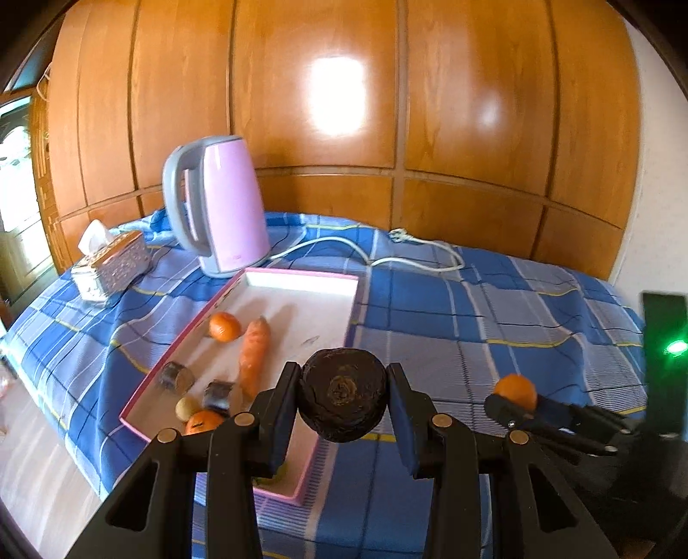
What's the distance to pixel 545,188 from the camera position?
45.2 centimetres

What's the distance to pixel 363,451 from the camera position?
19.7 centimetres

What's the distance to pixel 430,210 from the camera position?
54.4 centimetres

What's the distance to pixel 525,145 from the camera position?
41.1 centimetres

